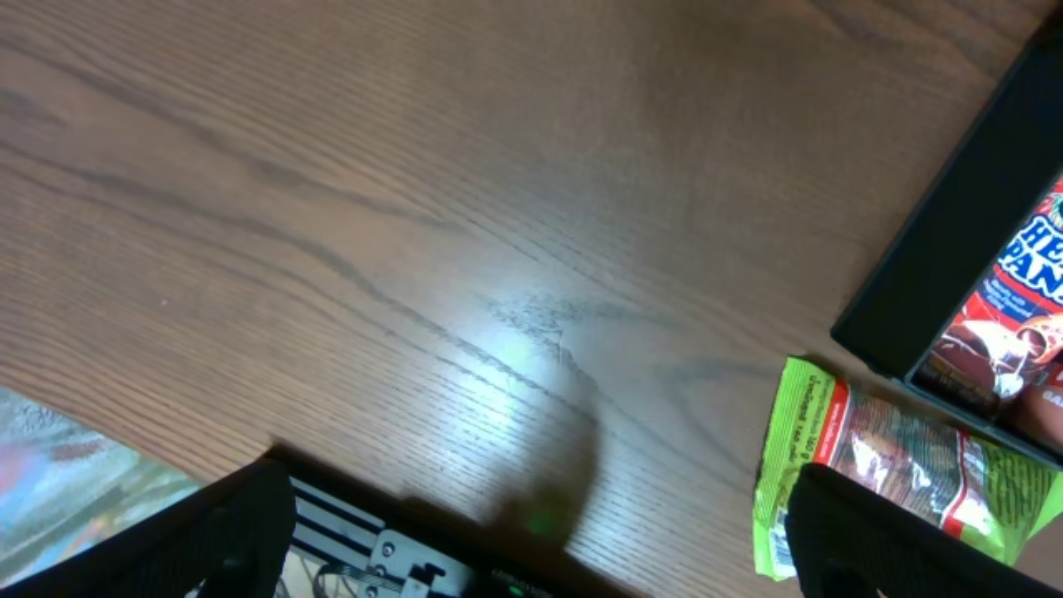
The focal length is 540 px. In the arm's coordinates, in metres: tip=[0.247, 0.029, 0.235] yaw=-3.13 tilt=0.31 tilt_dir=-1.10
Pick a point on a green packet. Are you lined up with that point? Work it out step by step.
Green packet: pixel (960, 482)
Where the gripper would land: (588, 283)
Offset right in the image ≈ 0.207 m
Offset up in the image ≈ -0.099 m
Image right, in the arm's axes = (cos(yaw), sin(yaw)) = (cos(-3.13), sin(-3.13)) = (-1.000, -0.012)
Image up, in the arm's axes = (-sin(yaw), cos(yaw)) = (0.012, -1.000)
Move = offset right × image right + offset up × image up = 0.207 × (-1.000, -0.012) + (-0.099) × (0.012, -1.000) = (-0.208, 0.097) m
Target = tip + move = (0.247, 0.029) + (-0.208, 0.097) = (0.039, 0.126) m
Distance to move = √((-0.208)² + 0.097²) = 0.230 m
Lined up (within 0.02 m)? 0.230 ≥ 0.02, so no
